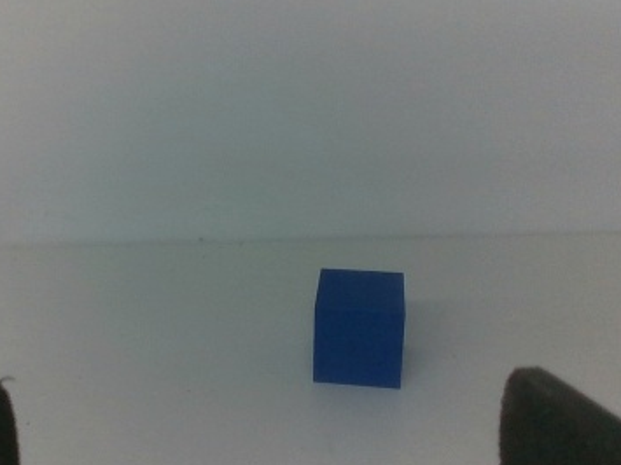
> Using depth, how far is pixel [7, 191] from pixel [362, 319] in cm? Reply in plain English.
I'd say 32.5 cm.
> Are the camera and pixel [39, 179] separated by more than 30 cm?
Yes.
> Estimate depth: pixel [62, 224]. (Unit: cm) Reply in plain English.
The depth is 62.6 cm.
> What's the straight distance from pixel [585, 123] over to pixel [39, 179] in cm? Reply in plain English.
Approximately 42.0 cm.
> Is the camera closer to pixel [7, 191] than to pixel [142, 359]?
No.
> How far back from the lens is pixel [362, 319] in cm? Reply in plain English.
44.9 cm from the camera.
